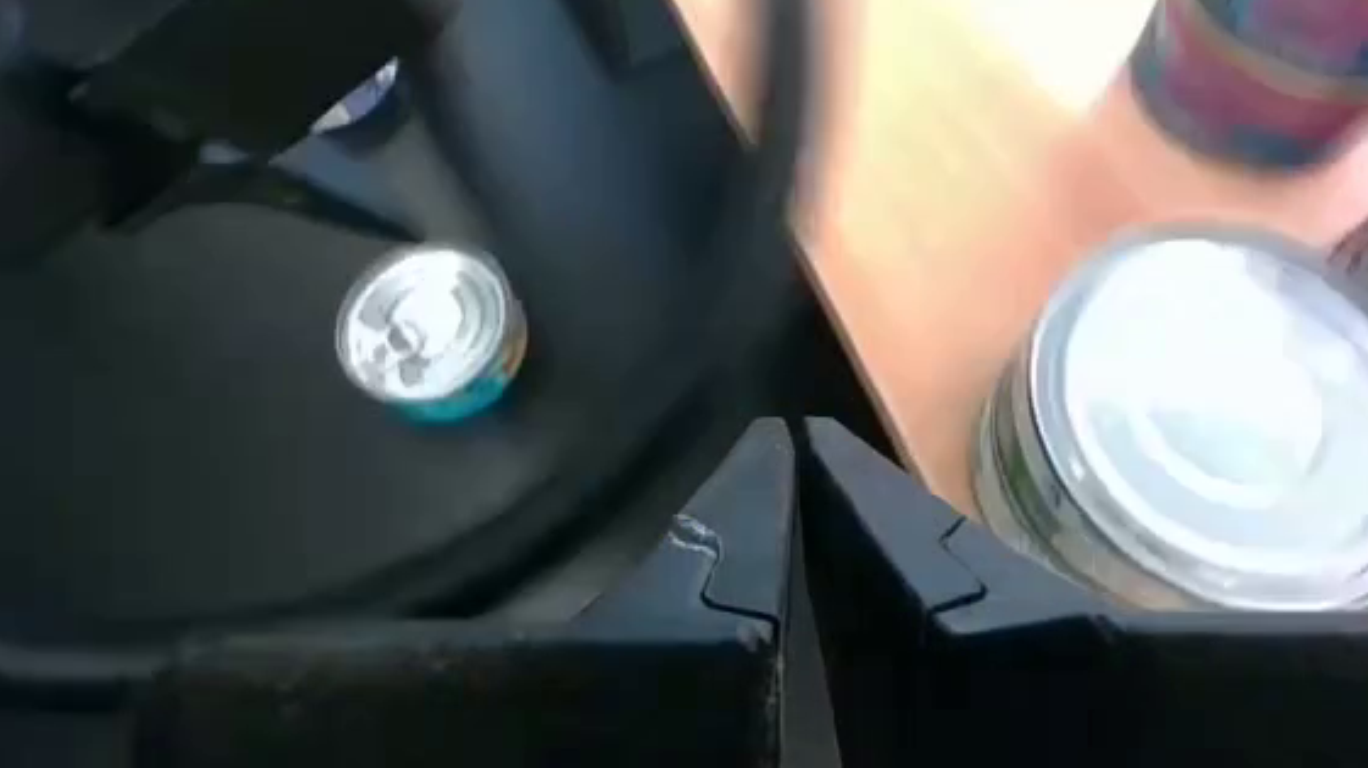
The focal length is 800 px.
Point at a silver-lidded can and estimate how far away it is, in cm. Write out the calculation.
Position in the image: (430, 325)
Edges: (337, 334), (525, 334)
Span in the image = 525 - 337 = 188 px
Real span: about 9.0 cm
Depth = focal length * real span / span in the image = 800 * 9.0 / 188 = 38.3 cm
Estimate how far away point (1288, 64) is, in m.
0.22
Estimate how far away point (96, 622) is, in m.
0.36
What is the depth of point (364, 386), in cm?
37.1
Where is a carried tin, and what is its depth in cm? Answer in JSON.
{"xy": [1330, 10], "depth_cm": 20.1}
